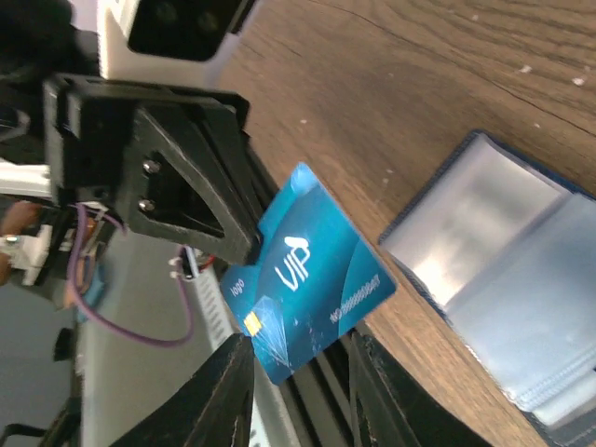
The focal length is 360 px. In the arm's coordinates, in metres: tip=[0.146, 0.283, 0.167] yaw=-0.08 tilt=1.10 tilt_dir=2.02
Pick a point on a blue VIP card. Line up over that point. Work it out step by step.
Blue VIP card: at (315, 279)
Spot straight below the gripper: (493, 373)
Gap right in the picture ≈ -0.013 m
Gap up in the picture ≈ 0.027 m
Picture right, in the arm's axes = (cos(yaw), sin(yaw)) = (cos(-0.08), sin(-0.08)) = (0.997, -0.080)
Picture up, in the arm's axes = (-sin(yaw), cos(yaw)) = (0.080, 0.997)
Move = gap right · picture right + gap up · picture up = -0.013 · (0.997, -0.080) + 0.027 · (0.080, 0.997) = (-0.011, 0.028) m
New position = tip + move = (0.146, 0.283) + (-0.011, 0.028) = (0.135, 0.311) m
Length of the move = √((-0.011)² + 0.028²) = 0.030 m
Lined up to begin with (within 0.02 m)? 0.030 ≥ 0.02, so no
